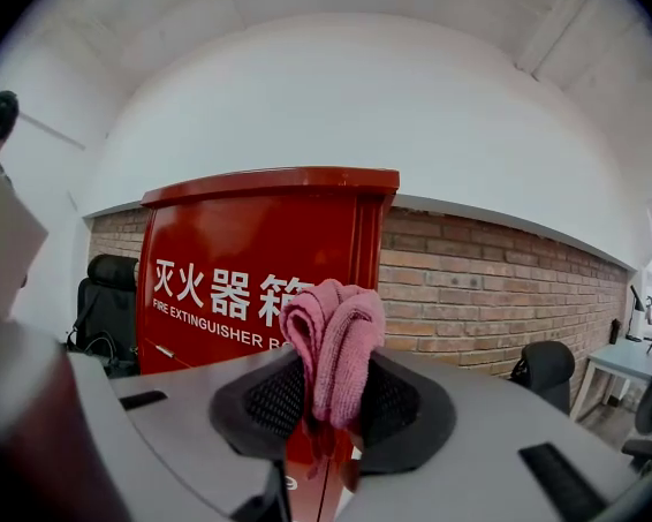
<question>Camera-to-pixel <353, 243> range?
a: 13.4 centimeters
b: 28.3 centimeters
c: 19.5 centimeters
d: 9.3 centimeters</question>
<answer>a</answer>
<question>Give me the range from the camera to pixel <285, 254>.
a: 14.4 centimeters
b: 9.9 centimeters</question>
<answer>a</answer>
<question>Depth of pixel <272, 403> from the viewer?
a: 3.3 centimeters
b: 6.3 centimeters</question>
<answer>b</answer>
